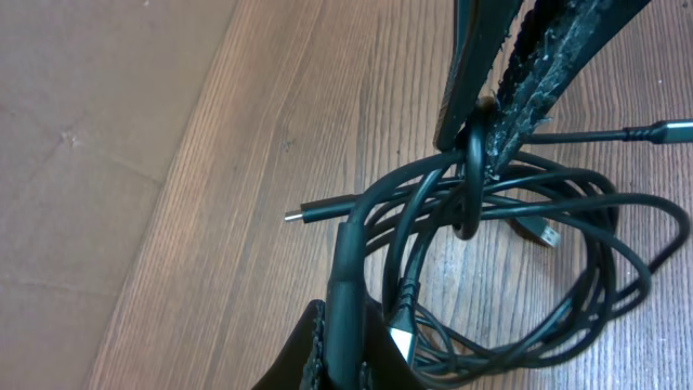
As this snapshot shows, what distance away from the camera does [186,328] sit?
1.192 feet

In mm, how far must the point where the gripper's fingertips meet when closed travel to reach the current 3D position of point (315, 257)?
245

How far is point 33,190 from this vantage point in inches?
13.48

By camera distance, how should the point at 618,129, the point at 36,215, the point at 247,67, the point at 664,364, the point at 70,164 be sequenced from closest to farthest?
1. the point at 664,364
2. the point at 618,129
3. the point at 36,215
4. the point at 70,164
5. the point at 247,67

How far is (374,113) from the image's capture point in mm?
374

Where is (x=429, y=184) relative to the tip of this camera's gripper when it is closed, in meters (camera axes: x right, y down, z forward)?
(0.024, -0.037, 0.003)

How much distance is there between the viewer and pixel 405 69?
14.97 inches

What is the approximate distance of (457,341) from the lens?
263 mm

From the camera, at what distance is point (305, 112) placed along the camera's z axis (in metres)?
0.413

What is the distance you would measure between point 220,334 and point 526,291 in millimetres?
280

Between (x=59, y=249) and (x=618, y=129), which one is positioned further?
(x=59, y=249)

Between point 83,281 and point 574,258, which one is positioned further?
point 83,281

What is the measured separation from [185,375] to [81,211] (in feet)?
0.688

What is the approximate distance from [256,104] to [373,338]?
425 mm

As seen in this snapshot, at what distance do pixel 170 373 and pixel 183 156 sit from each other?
0.858ft

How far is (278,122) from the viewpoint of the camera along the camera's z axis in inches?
16.64

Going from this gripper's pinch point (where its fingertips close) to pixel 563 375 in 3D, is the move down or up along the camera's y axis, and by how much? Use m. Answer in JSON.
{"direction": "down", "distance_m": 0.087}

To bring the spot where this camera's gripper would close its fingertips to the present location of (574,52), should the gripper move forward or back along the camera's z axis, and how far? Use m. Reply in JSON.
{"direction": "back", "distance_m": 0.019}

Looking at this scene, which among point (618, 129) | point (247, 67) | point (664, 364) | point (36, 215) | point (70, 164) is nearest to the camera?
point (664, 364)

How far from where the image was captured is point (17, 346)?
1.111ft

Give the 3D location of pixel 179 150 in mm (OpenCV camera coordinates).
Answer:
(-228, -62, 475)

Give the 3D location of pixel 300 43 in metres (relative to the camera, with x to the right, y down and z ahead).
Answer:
(-0.062, -0.200, 0.463)

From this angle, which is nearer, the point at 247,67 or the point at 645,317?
the point at 645,317

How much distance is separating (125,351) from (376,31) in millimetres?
463

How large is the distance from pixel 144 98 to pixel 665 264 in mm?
537

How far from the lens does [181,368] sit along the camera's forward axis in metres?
0.348

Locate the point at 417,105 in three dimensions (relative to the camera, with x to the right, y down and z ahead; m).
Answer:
(0.071, -0.091, 0.357)
